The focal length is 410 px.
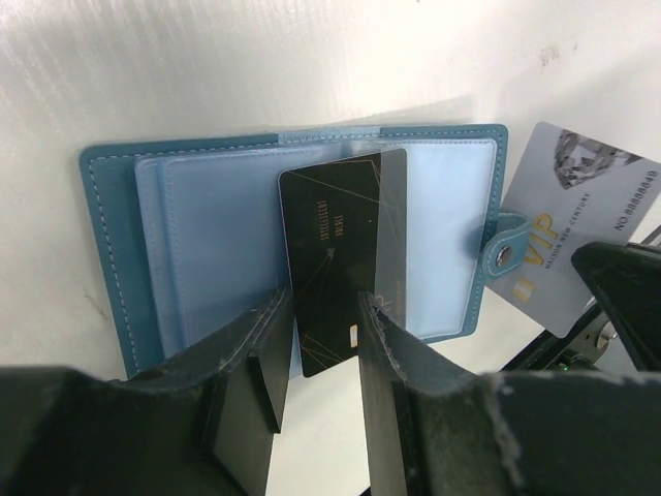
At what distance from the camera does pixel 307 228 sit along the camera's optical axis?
0.469ft

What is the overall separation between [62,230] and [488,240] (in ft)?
0.532

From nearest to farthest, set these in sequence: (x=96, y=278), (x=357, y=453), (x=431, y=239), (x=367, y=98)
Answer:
(x=96, y=278) < (x=367, y=98) < (x=431, y=239) < (x=357, y=453)

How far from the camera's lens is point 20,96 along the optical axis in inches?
3.85

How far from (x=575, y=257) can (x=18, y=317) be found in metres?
0.197

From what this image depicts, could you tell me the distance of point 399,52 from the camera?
6.13 inches

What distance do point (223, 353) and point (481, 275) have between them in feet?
0.452

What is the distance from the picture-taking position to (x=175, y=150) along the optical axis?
4.74 inches

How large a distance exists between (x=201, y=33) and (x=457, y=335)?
0.170 metres

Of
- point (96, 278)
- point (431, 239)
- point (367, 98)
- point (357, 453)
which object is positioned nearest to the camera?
point (96, 278)

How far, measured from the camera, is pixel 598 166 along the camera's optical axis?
0.156m

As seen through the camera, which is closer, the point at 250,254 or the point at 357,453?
the point at 250,254

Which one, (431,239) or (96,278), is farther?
(431,239)

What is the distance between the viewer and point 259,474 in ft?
0.312

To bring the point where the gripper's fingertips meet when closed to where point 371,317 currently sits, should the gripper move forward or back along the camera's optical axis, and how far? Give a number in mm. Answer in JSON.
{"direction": "back", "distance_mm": 39}

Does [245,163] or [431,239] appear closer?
[245,163]

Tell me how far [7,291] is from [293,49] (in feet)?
0.364

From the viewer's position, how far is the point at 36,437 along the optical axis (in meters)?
0.031

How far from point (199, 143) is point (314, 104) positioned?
4.3cm

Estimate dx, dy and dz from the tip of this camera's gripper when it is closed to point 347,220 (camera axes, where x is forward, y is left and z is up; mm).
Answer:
(1, -9, 28)

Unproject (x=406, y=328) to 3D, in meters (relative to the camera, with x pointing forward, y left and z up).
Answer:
(0.190, -0.034, -0.036)

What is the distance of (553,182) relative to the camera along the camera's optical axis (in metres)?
0.172

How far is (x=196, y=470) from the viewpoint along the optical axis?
0.200 ft

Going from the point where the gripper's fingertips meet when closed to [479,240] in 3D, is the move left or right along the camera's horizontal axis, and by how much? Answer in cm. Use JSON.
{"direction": "right", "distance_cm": 7.1}

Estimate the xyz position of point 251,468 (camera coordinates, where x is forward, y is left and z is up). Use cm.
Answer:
(8.6, 1.8, -4.6)

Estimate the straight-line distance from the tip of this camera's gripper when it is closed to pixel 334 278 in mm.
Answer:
9

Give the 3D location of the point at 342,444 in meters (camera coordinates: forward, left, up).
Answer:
(0.219, -0.004, -0.105)
